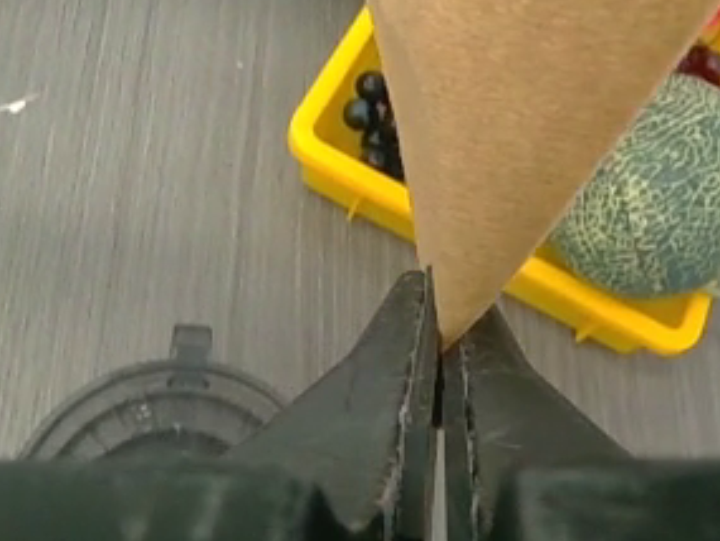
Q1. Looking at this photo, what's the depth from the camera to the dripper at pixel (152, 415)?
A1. 35.9 cm or so.

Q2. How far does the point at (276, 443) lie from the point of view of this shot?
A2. Close to 8.8 cm.

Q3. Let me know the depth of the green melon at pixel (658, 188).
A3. Looks like 45.4 cm.

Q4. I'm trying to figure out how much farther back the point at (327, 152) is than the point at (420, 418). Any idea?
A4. It's 42.3 cm farther away.

